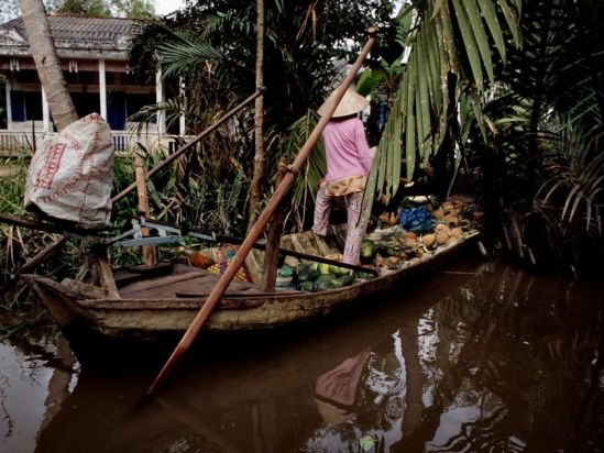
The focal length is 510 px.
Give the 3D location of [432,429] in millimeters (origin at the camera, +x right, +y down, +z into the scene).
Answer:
(613, 952, 2397)

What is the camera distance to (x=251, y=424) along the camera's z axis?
7.95ft

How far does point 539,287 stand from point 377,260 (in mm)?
1598

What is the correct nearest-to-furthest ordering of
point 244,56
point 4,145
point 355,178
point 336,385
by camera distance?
1. point 336,385
2. point 355,178
3. point 244,56
4. point 4,145

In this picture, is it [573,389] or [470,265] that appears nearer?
[573,389]

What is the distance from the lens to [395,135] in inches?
93.5

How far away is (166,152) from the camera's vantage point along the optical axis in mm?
6556

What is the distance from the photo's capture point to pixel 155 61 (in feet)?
19.8

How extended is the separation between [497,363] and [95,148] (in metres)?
2.66

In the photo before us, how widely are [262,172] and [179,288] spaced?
5.61ft

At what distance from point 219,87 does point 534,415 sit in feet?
14.3

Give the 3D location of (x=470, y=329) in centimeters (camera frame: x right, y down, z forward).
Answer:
(127, 78, 386)

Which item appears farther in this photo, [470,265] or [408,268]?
[470,265]

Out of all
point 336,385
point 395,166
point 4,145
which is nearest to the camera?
point 395,166

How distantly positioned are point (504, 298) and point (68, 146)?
3.87 m

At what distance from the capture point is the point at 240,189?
5449 millimetres

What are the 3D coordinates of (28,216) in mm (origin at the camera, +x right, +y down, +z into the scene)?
(-2574, -98, 4697)

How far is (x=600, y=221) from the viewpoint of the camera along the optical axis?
4.46 meters

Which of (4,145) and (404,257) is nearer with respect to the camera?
(404,257)

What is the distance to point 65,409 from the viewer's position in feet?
8.04

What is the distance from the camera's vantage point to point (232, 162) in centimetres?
557

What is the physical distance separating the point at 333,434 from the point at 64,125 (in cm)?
290

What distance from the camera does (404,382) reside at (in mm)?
2919
